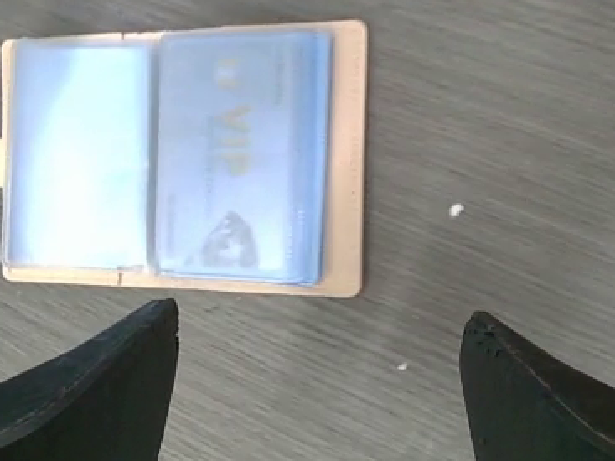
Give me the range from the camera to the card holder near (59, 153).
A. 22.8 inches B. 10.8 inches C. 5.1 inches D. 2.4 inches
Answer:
B. 10.8 inches
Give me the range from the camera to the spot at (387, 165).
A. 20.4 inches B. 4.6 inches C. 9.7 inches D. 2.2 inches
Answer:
C. 9.7 inches
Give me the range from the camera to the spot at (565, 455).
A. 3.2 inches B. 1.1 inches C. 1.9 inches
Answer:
A. 3.2 inches
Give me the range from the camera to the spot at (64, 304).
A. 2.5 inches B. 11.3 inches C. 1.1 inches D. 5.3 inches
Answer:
B. 11.3 inches
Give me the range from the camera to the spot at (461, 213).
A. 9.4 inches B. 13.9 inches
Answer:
A. 9.4 inches
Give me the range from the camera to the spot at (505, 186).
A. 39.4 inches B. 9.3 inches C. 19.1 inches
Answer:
B. 9.3 inches
